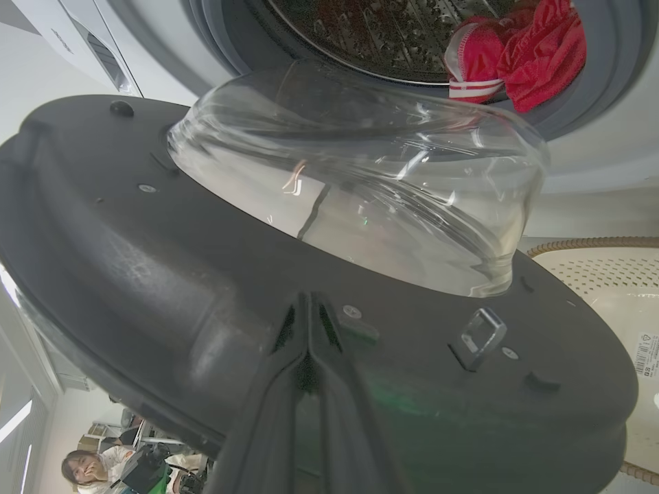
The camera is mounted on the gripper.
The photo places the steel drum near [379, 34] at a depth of 44.1cm.
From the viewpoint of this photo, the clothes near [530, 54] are 31.1cm away.
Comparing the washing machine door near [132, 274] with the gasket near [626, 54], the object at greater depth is the gasket.
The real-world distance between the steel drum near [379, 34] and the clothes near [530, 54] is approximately 20.2cm.
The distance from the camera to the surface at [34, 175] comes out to 13.2cm.
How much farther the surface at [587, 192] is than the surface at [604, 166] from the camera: 7.1cm.
